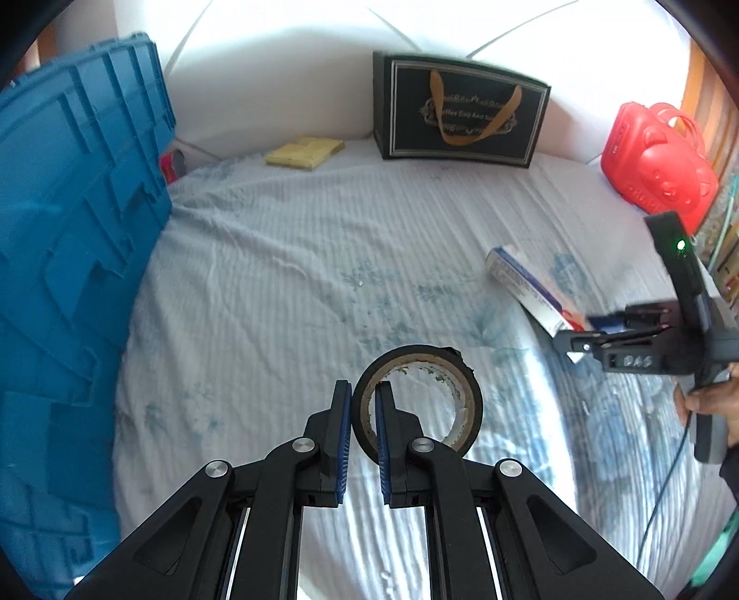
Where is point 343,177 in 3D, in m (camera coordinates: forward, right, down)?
(0.376, -0.030, -0.199)

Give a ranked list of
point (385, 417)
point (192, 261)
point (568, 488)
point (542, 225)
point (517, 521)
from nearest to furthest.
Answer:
point (517, 521)
point (385, 417)
point (568, 488)
point (192, 261)
point (542, 225)

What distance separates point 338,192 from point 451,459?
356 millimetres

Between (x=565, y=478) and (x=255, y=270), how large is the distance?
35.5 cm

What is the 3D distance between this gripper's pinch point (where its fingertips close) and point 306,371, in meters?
0.10

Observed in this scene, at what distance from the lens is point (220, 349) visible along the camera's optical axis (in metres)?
0.23

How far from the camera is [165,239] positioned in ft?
1.07

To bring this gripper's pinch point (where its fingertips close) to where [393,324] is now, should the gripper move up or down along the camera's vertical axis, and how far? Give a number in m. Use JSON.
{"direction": "up", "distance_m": 0.027}

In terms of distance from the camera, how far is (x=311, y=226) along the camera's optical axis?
12.46 inches

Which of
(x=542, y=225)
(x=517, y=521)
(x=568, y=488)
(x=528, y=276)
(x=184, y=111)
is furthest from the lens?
(x=184, y=111)

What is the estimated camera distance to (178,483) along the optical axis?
0.17m

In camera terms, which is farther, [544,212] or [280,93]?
[280,93]

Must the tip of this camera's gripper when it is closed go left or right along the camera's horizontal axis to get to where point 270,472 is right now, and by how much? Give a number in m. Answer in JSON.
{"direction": "left", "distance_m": 0.025}

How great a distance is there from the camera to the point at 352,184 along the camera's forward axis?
36.4 centimetres

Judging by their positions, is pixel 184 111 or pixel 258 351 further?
pixel 184 111

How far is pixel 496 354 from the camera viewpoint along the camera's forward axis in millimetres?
227

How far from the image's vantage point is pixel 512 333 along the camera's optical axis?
23.7 centimetres

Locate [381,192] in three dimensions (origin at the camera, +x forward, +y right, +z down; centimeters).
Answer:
(35.2, 2.2, -16.3)

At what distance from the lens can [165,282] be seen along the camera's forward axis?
0.923ft

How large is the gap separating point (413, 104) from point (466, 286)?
281 millimetres

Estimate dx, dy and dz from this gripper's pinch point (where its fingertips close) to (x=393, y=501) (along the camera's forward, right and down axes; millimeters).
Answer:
(-65, 8, 16)

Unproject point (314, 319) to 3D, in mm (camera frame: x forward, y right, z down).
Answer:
(249, -44, 3)

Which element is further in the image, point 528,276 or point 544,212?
point 544,212

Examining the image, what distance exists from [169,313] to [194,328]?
4.7 cm

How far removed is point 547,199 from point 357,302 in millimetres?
361

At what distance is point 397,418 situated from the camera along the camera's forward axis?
0.304 feet

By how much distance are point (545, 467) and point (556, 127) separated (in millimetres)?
679
